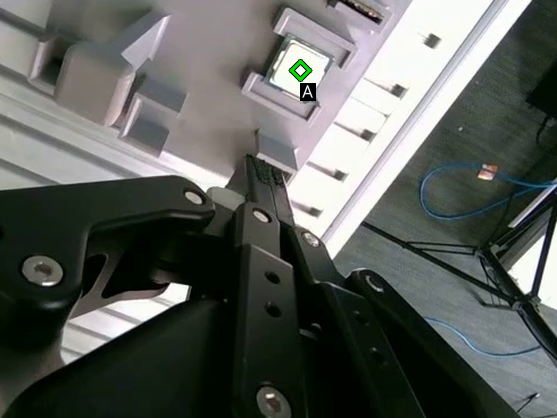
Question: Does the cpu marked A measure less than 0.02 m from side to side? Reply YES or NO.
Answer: NO

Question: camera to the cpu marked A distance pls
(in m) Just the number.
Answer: 0.312

